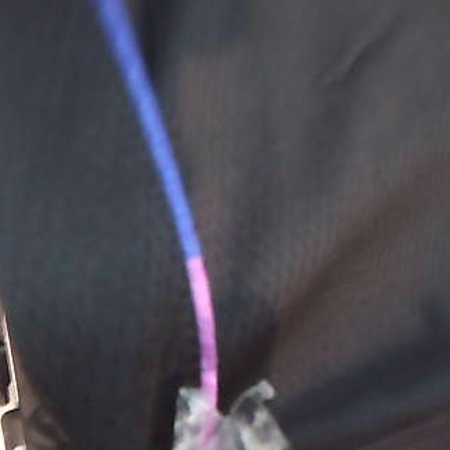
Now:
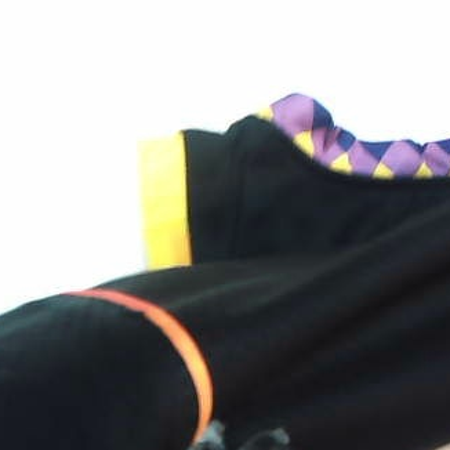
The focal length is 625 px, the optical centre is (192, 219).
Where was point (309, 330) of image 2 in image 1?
out of view
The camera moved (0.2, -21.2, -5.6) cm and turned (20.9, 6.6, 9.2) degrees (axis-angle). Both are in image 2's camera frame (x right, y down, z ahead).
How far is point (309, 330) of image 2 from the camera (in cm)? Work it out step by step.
Match in image 1: out of view, so can't triangulate
Estimated depth ~ 23.4 cm
